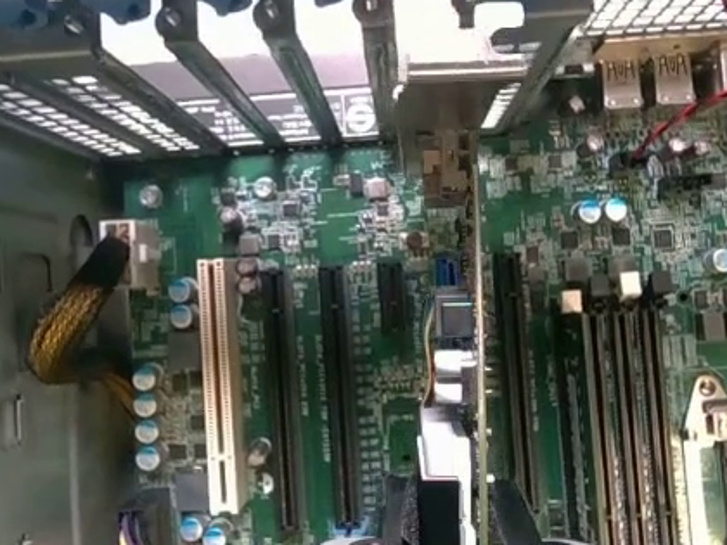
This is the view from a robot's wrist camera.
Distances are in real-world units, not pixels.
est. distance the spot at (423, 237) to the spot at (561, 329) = 6 centimetres
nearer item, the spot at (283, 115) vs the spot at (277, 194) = the spot at (283, 115)
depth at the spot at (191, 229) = 25 centimetres
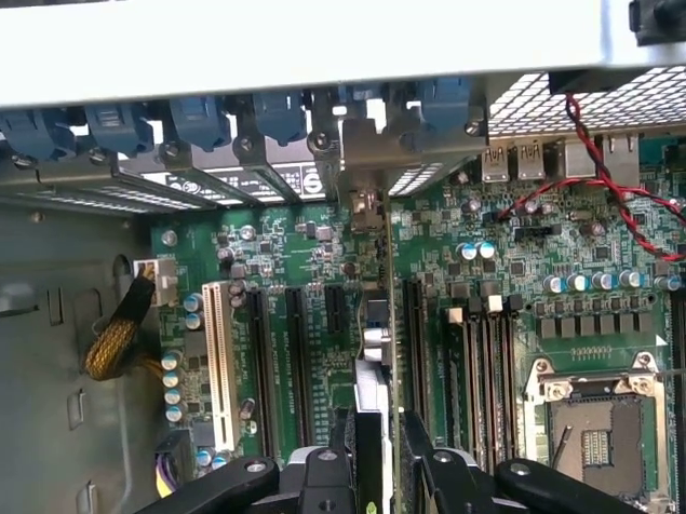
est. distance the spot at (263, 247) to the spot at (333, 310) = 5 centimetres
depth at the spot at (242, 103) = 11 centimetres
